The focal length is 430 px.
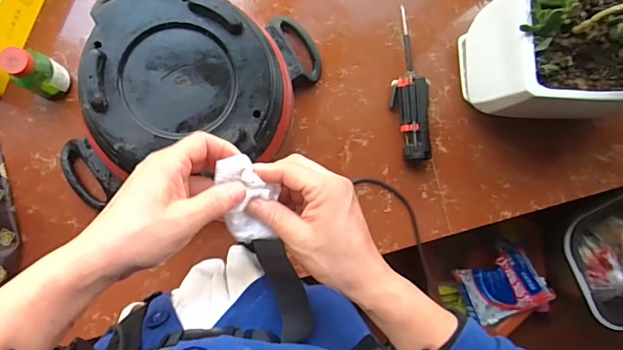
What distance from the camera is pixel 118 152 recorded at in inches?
15.35

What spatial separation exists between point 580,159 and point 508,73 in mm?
259

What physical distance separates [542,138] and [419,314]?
1.501ft

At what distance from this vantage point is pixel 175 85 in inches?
15.92

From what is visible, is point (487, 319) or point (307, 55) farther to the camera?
point (487, 319)

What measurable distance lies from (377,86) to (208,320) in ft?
1.314

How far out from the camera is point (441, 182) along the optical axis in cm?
63.2

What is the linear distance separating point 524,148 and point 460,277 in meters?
0.339

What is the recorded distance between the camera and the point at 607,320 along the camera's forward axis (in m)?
0.849

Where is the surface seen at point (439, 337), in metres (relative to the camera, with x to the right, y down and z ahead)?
(0.095, 0.120, 0.323)

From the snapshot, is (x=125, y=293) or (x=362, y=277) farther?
(x=125, y=293)

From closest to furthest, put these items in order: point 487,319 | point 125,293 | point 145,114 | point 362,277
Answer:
point 362,277
point 145,114
point 125,293
point 487,319

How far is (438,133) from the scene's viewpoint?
24.92 inches

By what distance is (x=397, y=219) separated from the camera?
0.617 metres

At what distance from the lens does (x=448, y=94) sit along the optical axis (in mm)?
633

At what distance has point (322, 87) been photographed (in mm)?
603

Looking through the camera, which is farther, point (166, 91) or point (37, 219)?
point (37, 219)

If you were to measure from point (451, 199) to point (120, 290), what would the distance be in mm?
472

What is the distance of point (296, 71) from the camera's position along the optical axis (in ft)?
1.826

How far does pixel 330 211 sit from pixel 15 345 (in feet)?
0.723

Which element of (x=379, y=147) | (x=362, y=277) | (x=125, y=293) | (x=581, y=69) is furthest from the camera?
(x=379, y=147)

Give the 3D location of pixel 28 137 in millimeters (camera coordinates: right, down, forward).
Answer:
(-362, -48, 541)

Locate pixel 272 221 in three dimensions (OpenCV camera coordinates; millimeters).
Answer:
(-31, 38, 349)
